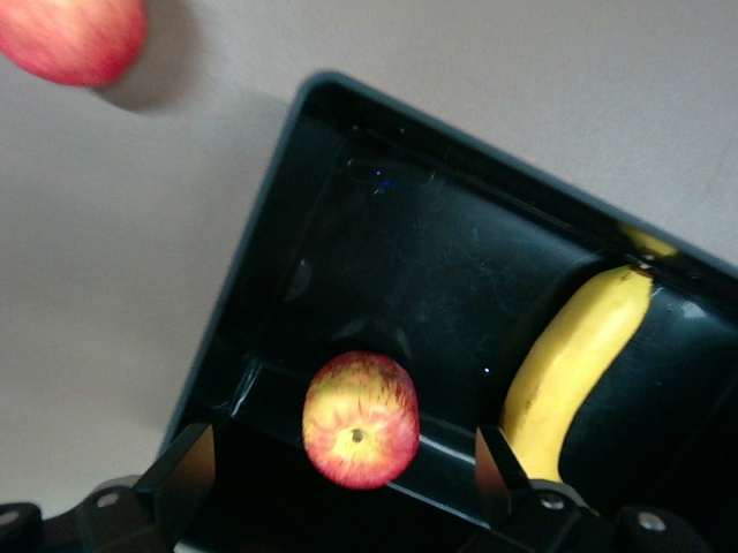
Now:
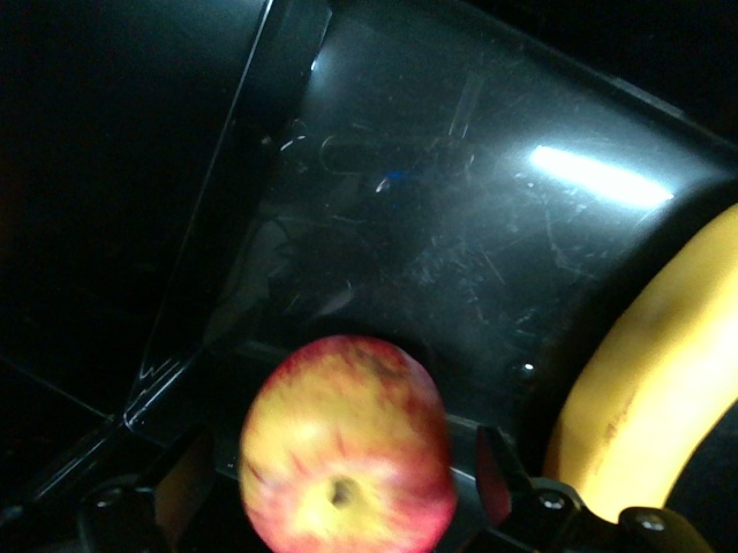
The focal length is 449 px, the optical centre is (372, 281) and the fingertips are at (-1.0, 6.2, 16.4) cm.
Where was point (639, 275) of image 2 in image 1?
[548, 314]
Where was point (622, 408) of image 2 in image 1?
[533, 391]
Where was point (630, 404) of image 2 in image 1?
[537, 388]
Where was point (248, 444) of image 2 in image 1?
[309, 407]
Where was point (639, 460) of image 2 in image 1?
[543, 421]
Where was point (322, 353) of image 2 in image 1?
[350, 360]
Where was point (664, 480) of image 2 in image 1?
[557, 434]
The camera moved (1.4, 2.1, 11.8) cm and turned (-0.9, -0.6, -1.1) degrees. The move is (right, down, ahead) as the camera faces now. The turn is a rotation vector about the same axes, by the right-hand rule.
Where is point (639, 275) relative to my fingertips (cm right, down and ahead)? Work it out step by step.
Same point in image 1: (548, 314)
Lens distortion: small
Corrected for the turn = (548, 314) rotated by (0.9, 0.6, 1.1) degrees = (553, 310)
Disparity in x = 553 - 639 = -86 px
Pixels from centre = 553 - 372 = 181 px
Depth = (focal length * move right - pixels from centre * move ahead) / disparity = (449 * 1.4 - 181 * 11.8) / (-86) = (628.6 - 2135.8) / (-86) = -1507.2 / (-86) = 17.5 cm
Right of the camera = (x - centre x) * depth / focal length = (639 - 372) * 17.5 / 449 = 10.4 cm
Down from the camera = (y - centre y) * depth / focal length = (275 - 281) * 17.5 / 449 = -0.2 cm
From the fingertips = (right, down, depth) - fingertips = (10.4, -0.2, 17.5) - (-1.0, 6.2, 16.4) = (11.4, -6.4, 1.1) cm
Would closing now pinch that exact spot? no
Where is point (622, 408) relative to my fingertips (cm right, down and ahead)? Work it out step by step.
Same point in image 1: (533, 391)
Lens distortion: small
Corrected for the turn = (533, 391) rotated by (0.9, 0.6, 1.1) degrees = (536, 387)
Disparity in x = 536 - 622 = -86 px
Pixels from centre = 536 - 372 = 164 px
Depth = (focal length * move right - pixels from centre * move ahead) / disparity = (449 * 1.4 - 164 * 11.8) / (-86) = (628.6 - 1935.2) / (-86) = -1306.6 / (-86) = 15.2 cm
Right of the camera = (x - centre x) * depth / focal length = (622 - 372) * 15.2 / 449 = 8.5 cm
Down from the camera = (y - centre y) * depth / focal length = (408 - 281) * 15.2 / 449 = 4.3 cm
From the fingertips = (right, down, depth) - fingertips = (8.5, 4.3, 15.2) - (-1.0, 6.2, 16.4) = (9.5, -1.9, -1.2) cm
Would closing now pinch that exact spot? no
